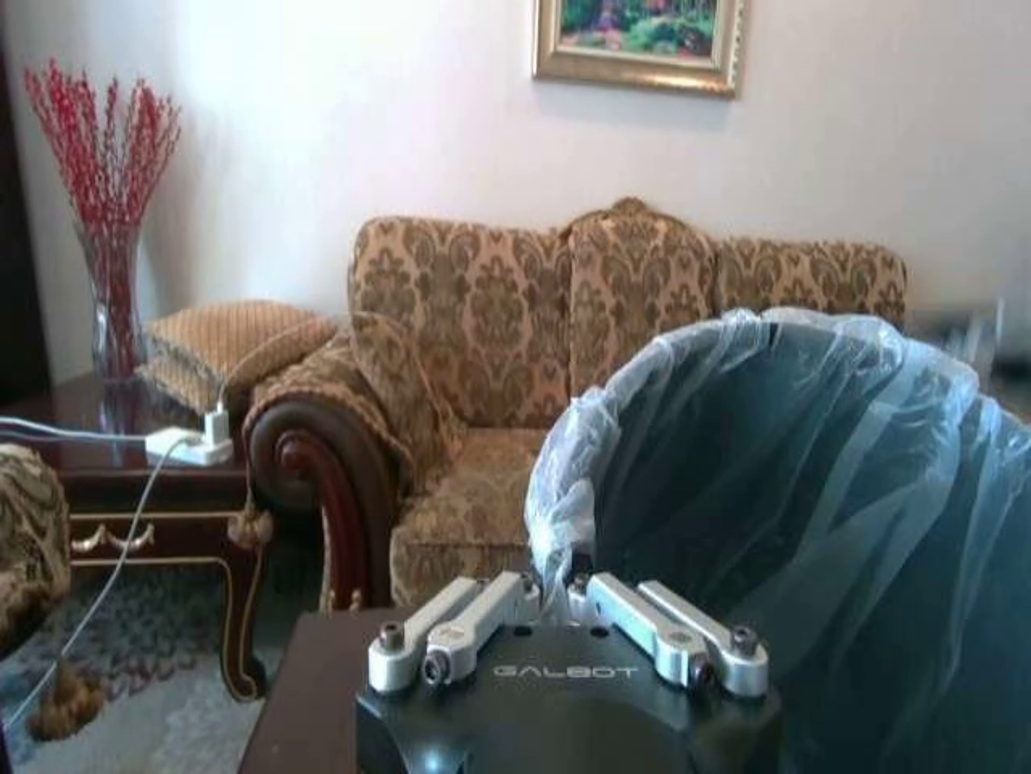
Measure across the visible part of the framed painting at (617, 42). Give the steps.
Physical size: about 82.2 cm
Edges: (534, 39), (740, 48)
Size in pixels = sqrt((740 - 534)^2 + (48 - 39)^2) = 206 px
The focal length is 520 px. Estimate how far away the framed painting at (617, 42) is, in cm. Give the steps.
Distance from the camera = focal length * physical size / size in pixels = 520 * 82.2 / 206 = 207.5 cm
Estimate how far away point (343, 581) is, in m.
1.239
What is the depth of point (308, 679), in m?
0.688
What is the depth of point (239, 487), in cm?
125.3
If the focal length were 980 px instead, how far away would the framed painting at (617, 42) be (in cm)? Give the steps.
Distance from the camera = focal length * physical size / size in pixels = 980 * 82.2 / 206 = 391.0 cm
